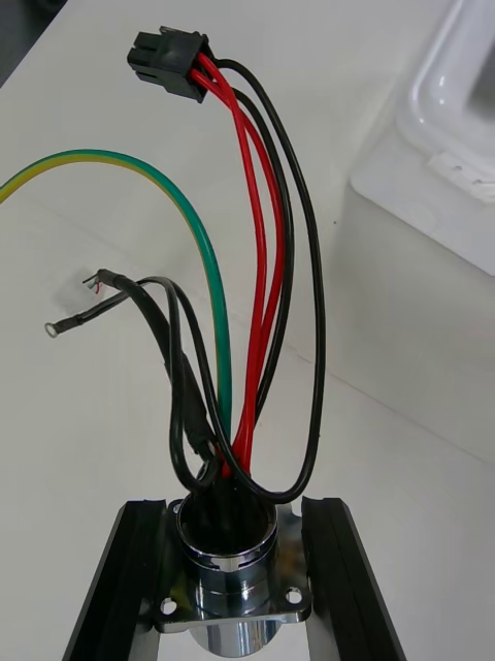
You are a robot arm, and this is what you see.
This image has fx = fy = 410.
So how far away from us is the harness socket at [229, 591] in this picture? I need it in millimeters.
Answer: approx. 85 mm
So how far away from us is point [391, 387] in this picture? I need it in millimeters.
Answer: approx. 298 mm
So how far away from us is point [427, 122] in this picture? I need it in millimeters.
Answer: approx. 226 mm
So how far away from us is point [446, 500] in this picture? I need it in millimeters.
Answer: approx. 295 mm
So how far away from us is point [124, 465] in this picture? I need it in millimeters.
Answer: approx. 265 mm
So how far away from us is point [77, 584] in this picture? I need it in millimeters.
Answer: approx. 253 mm
